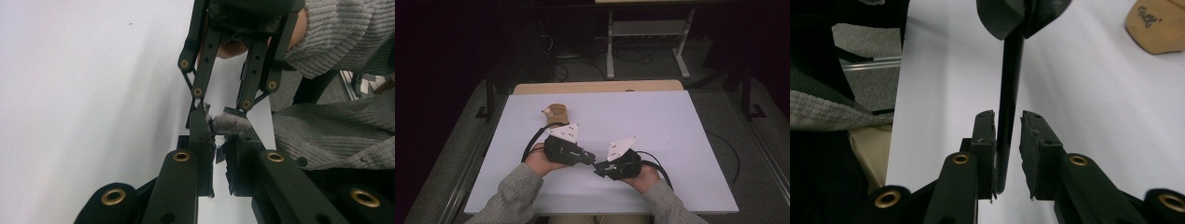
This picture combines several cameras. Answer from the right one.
Of the two, pixel (1106, 89) and pixel (899, 169), the farther is pixel (1106, 89).
Of the two, pixel (1027, 91) and pixel (832, 93), the farther is pixel (832, 93).
Of the two, pixel (1155, 96) and pixel (1117, 176), the farther is pixel (1155, 96).
The z-distance from the camera to pixel (1117, 136) is 19 cm.
